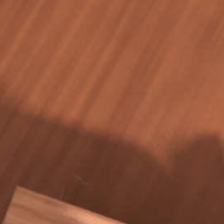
1. depth from camera for the surface at 102,80
Approximately 6.0 inches.
2. depth from camera for the surface at 174,174
Approximately 5.6 inches.
3. depth from camera for the surface at 58,129
Approximately 5.8 inches.
4. depth from camera for the surface at 192,207
Approximately 5.5 inches.
5. depth from camera for the surface at 49,72
Approximately 6.1 inches.
6. depth from camera for the surface at 95,169
Approximately 5.7 inches.
7. Report the depth value at the surface at 146,2.
Approximately 6.4 inches.
8. How far is it from the surface at 174,174 over to the surface at 146,2?
Approximately 2.6 inches.
